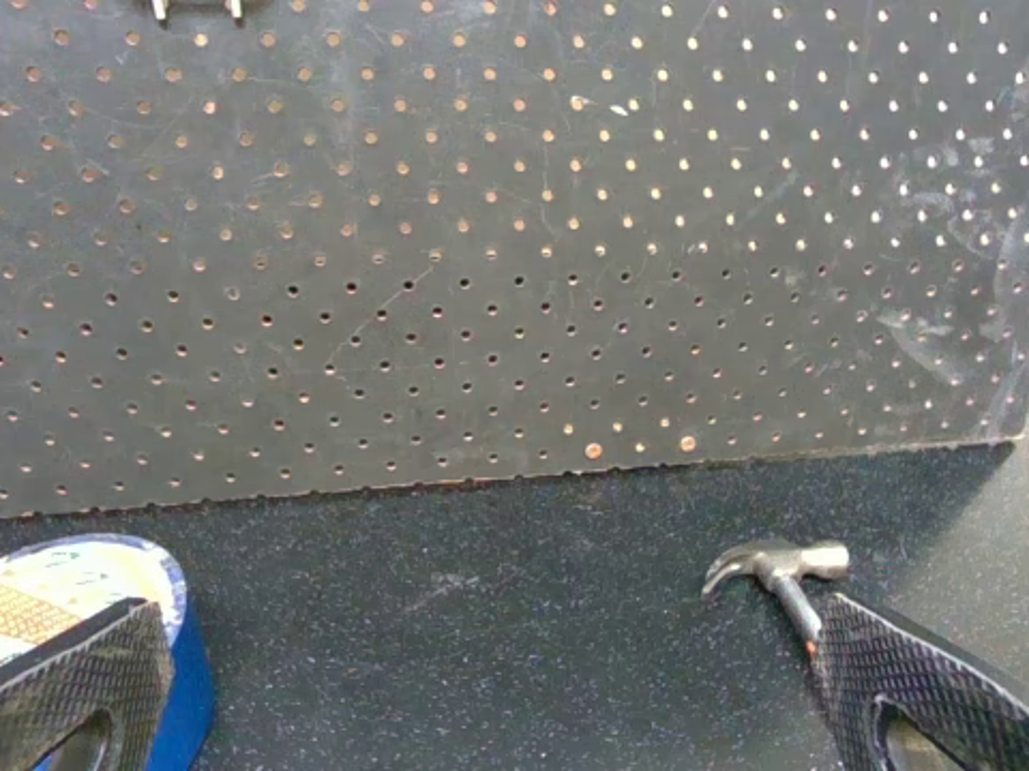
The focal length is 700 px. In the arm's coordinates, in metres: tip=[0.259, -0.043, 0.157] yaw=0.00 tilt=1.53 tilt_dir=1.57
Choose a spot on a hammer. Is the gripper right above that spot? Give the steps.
Hammer: pixel (787, 577)
Spot straight below the gripper: below the picture
Offset right in the picture ≈ 0.123 m
Offset up in the picture ≈ 0.144 m
Picture right, in the arm's axes = (cos(yaw), sin(yaw)) = (cos(0.00), sin(0.00)) = (1.000, 0.000)
Picture up, in the arm's axes = (-sin(yaw), cos(yaw)) = (0.000, 1.000)
Move = offset right × picture right + offset up × picture up = 0.123 × (1.000, 0.000) + 0.144 × (0.000, 1.000) = (0.123, 0.144) m
Target = tip + move = (0.259, -0.043) + (0.123, 0.144) = (0.382, 0.101) m
Distance to move = √(0.123² + 0.144²) = 0.189 m
Lined up (within 0.02 m)? 0.189 ≥ 0.02, so no
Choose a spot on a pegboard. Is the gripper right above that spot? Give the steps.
Pegboard: pixel (457, 255)
Spot straight below the gripper: below the picture
Offset right in the picture ≈ -0.020 m
Offset up in the picture ≈ 0.233 m
Picture right, in the arm's axes = (cos(yaw), sin(yaw)) = (cos(0.00), sin(0.00)) = (1.000, 0.000)
Picture up, in the arm's axes = (-sin(yaw), cos(yaw)) = (0.000, 1.000)
Move = offset right × picture right + offset up × picture up = -0.020 × (1.000, 0.000) + 0.233 × (0.000, 1.000) = (-0.020, 0.233) m
Target = tip + move = (0.259, -0.043) + (-0.020, 0.233) = (0.239, 0.190) m
Distance to move = √((-0.020)² + 0.233²) = 0.234 m
Lined up (within 0.02 m)? 0.234 ≥ 0.02, so no
